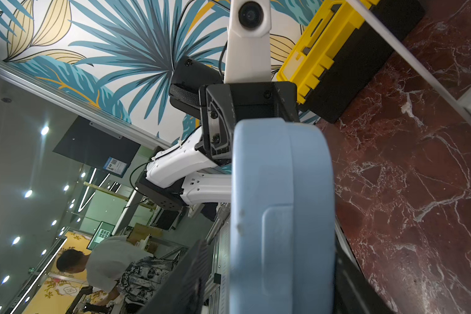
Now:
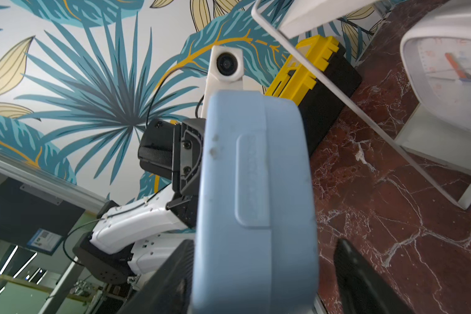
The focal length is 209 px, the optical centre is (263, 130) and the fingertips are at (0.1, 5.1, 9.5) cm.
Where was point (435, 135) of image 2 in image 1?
out of view
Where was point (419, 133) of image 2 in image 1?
out of view
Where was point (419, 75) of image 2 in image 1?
out of view
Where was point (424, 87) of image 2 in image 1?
out of view
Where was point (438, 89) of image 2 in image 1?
out of view
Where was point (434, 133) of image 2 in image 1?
out of view
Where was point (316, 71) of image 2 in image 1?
[364, 9]
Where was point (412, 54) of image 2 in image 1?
out of view
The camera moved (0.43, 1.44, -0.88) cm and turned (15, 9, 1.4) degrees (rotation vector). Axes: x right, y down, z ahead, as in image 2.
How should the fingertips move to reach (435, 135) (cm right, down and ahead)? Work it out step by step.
Same point in image 1: out of view, so can't triangulate
Estimated depth ~ 20.0 cm
Right of the camera = (x - centre x) * depth / focal length = (435 - 263) * 20.0 / 209 = 16.5 cm
Down from the camera = (y - centre y) * depth / focal length = (135 - 130) * 20.0 / 209 = 0.5 cm
From the fingertips = (right, down, depth) - fingertips = (16.5, 0.5, 20.0) - (0.1, 5.1, 9.5) = (16.4, -4.6, 10.5) cm
Between the fingers? no
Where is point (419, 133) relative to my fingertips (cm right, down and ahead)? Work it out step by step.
Same point in image 1: out of view, so can't triangulate
Estimated depth ~ 21.3 cm
Right of the camera = (x - centre x) * depth / focal length = (419 - 263) * 21.3 / 209 = 15.9 cm
Down from the camera = (y - centre y) * depth / focal length = (133 - 130) * 21.3 / 209 = 0.3 cm
From the fingertips = (right, down, depth) - fingertips = (15.9, 0.3, 21.3) - (0.1, 5.1, 9.5) = (15.8, -4.8, 11.8) cm
Between the fingers? no
